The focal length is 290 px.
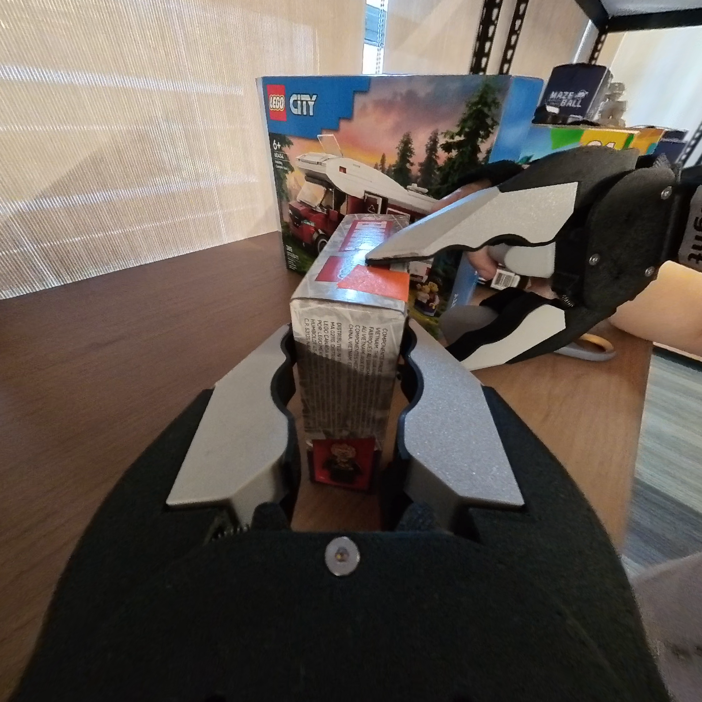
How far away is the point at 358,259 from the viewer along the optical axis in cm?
14.2

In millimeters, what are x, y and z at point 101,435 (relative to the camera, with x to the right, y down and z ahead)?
(-187, 63, 221)

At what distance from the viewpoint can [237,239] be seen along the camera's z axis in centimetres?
54.2

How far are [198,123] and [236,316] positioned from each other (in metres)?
0.304

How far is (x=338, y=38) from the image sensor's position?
0.517 meters

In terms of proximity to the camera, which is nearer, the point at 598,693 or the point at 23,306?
the point at 598,693

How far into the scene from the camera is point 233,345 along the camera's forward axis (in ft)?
1.016

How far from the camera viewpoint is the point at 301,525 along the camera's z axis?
0.597 feet

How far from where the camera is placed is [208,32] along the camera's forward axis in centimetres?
38.5

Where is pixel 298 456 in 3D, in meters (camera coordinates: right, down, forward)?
(-0.015, 0.030, 0.083)

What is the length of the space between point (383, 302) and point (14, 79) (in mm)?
467

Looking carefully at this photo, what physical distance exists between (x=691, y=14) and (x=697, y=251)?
2267 millimetres

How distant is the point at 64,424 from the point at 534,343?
0.339 meters

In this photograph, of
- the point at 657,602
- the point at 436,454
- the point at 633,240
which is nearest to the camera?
the point at 436,454

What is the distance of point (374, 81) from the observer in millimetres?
244

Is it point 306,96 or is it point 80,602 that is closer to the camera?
point 80,602

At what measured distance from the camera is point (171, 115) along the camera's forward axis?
1.297ft

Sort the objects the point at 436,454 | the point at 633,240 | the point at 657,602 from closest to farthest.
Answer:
the point at 436,454 < the point at 633,240 < the point at 657,602

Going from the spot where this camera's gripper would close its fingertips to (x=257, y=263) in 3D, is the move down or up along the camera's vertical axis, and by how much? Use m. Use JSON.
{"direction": "up", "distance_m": 0.124}

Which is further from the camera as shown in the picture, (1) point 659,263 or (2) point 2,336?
(2) point 2,336

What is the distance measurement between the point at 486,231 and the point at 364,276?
62 mm

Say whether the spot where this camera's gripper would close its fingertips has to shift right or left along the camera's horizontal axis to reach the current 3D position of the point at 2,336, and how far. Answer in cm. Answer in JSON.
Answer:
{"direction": "left", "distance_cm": 35.7}

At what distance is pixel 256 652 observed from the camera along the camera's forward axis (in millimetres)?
41

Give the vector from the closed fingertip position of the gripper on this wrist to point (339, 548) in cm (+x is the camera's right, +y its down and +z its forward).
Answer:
(-0.1, 4.9, -10.0)

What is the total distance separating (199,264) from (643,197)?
1.615 ft

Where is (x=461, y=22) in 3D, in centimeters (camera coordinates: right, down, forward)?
(27.3, -81.1, 72.7)

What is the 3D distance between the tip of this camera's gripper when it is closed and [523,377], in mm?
225
